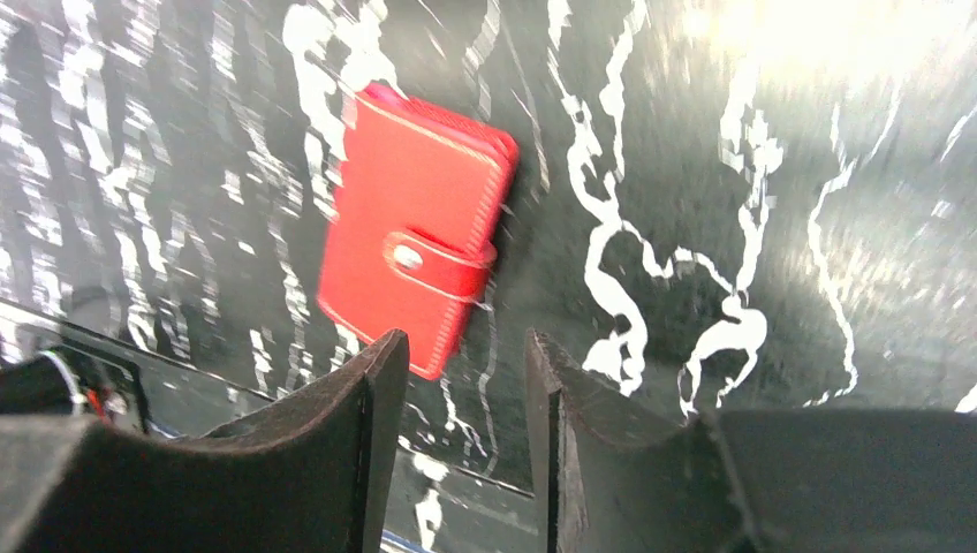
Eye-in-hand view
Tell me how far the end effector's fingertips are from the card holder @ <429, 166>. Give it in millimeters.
74
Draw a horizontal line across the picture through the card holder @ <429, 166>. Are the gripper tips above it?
no
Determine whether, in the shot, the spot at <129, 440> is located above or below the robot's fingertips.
below
